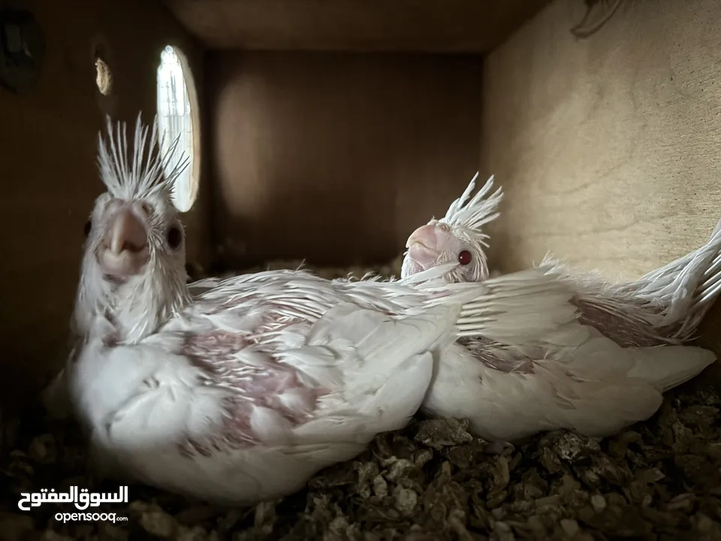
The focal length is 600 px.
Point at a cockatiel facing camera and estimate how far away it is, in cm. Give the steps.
Position in the image: (237, 350)
Endpoints: (76, 309), (421, 395)
Span in the image = √((421 − 76)² + (395 − 309)²) = 356 px
Actual span ≈ 9.6 cm
Distance = focal length × actual span ÷ span in the image = 600 × 9.6 ÷ 356 = 16.2 cm
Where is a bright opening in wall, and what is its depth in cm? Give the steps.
Position in the image: (179, 122)
Endpoints: (171, 46), (189, 209)
Span in the image = √((189 − 171)² + (209 − 46)²) = 164 px
Actual span ≈ 8.6 cm
Distance = focal length × actual span ÷ span in the image = 600 × 8.6 ÷ 164 = 31.5 cm
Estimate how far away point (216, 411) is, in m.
0.153
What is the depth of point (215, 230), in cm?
34.6
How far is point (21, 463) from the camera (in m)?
0.162
